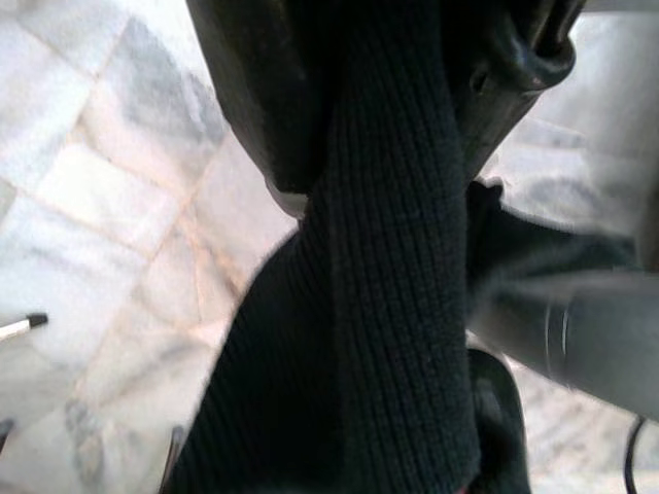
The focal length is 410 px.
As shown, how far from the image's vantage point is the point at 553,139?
31.77 inches

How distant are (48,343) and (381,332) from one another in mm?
1048

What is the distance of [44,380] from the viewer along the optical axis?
35.77 inches

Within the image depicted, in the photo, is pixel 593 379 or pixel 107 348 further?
pixel 107 348

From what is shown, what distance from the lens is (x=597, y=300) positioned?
0.787 ft

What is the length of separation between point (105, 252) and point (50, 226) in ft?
0.373

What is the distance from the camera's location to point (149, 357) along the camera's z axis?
2.966 ft

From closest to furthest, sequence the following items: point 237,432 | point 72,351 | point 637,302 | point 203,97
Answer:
point 237,432
point 637,302
point 203,97
point 72,351

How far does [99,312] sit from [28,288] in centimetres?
14.8

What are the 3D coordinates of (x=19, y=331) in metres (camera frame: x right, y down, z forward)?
(-0.636, 0.158, 0.837)

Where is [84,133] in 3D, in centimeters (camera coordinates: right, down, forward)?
(-45.7, -22.8, 76.4)

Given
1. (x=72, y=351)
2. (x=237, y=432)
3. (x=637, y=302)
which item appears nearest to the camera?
(x=237, y=432)

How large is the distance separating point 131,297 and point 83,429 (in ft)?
1.204

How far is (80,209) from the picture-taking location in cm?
80.4

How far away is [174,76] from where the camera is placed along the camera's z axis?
29.16 inches

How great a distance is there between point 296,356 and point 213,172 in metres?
0.784

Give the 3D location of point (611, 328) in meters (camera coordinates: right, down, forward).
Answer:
(0.158, 0.042, 0.229)

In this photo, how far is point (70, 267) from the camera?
0.837m

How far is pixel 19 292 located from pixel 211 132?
0.531 metres

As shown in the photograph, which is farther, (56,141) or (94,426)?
(94,426)

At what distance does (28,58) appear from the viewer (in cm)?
72.6

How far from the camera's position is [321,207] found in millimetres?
59

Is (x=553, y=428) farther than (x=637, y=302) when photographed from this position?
Yes
